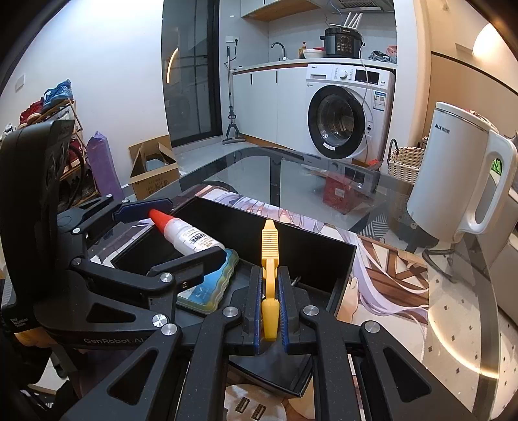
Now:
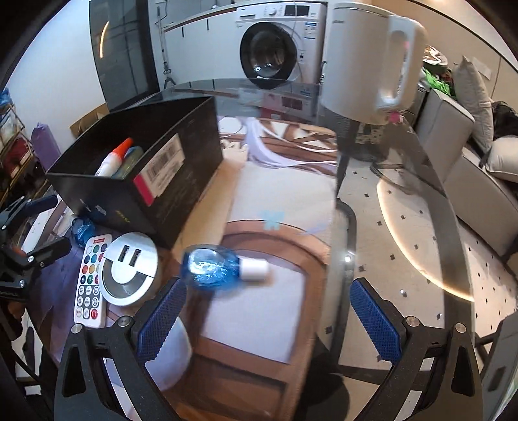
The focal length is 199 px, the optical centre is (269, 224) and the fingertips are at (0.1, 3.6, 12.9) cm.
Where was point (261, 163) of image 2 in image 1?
[371, 308]
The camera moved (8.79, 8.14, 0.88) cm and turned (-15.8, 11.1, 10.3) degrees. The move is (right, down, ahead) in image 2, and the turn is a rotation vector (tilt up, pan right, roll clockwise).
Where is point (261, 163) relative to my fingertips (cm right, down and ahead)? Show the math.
In image 1: (371, 308)
Lens distortion: too large to triangulate
Depth by eye ≈ 20.1 cm
Right of the camera = (x - centre x) * depth / focal length = (261 - 269) * 20.1 / 199 = -0.8 cm
Down from the camera = (y - centre y) * depth / focal length = (163 - 224) * 20.1 / 199 = -6.2 cm
Offset = (right, down, depth) - fingertips = (-0.8, -6.2, 20.1) - (0.1, 3.6, 12.9) = (-0.9, -9.8, 7.2) cm
Would the fingertips close on that exact spot? no
